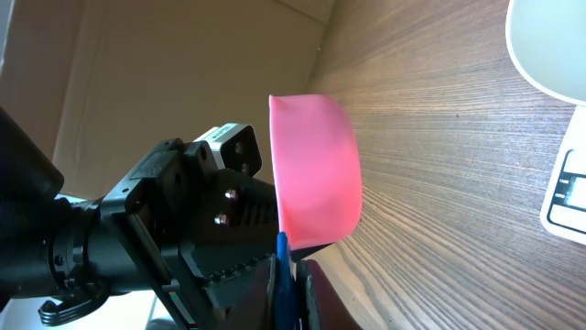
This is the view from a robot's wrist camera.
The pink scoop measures 0.034 m across.
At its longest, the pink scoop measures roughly 0.062 m.
